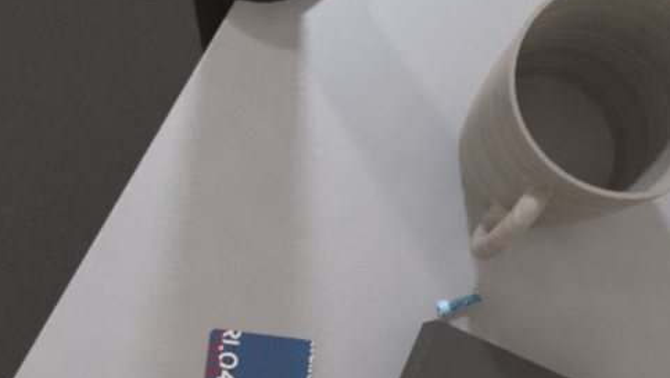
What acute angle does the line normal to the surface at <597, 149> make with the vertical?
0°
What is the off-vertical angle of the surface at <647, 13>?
1°
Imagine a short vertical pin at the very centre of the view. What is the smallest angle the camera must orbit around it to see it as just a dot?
13°
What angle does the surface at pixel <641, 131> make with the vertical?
4°
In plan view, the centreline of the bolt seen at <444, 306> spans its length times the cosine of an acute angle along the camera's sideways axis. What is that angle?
19°
